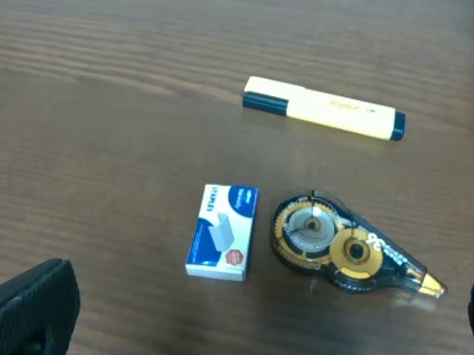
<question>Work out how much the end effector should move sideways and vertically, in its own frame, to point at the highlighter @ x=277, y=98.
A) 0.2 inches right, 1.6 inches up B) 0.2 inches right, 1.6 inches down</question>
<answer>B</answer>
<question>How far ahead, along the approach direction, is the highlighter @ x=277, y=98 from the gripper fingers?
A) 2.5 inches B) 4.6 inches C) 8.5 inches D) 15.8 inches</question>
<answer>C</answer>
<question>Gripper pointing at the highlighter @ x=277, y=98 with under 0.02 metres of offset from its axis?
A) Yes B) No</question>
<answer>B</answer>
